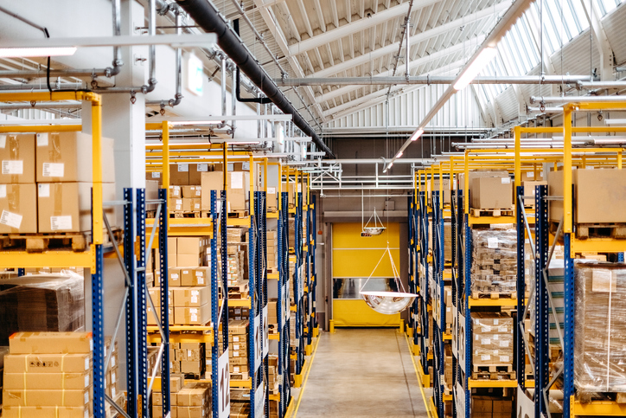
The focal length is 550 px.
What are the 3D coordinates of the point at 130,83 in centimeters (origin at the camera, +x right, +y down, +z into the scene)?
(-209, -144, 636)

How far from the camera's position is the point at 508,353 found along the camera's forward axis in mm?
8766

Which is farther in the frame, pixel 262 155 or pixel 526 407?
pixel 262 155

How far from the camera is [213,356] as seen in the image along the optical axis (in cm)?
738

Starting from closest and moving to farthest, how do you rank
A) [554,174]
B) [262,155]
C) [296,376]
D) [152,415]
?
[554,174] → [152,415] → [262,155] → [296,376]

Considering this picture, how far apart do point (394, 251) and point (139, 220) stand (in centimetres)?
1913

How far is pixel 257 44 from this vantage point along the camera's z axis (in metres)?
10.5

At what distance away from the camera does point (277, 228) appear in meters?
11.6

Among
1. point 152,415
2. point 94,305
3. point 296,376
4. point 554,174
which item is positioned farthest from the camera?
point 296,376

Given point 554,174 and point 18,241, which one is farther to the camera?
point 554,174

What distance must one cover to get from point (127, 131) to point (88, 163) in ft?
6.37

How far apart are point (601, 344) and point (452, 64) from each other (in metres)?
14.3

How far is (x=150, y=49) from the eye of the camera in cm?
612

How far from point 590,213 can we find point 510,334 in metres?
4.39

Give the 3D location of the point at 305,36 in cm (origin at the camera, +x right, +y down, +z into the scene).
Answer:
(-14, -327, 1055)

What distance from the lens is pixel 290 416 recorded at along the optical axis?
13.5 metres

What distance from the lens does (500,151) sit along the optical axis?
28.7 feet

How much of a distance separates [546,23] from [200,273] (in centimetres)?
1072

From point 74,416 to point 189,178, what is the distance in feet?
17.4

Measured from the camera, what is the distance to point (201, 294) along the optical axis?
741 centimetres

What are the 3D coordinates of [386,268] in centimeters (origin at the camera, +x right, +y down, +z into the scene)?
(311, 254, 2364)

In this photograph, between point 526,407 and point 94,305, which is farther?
point 526,407

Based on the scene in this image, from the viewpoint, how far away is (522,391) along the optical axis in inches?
246
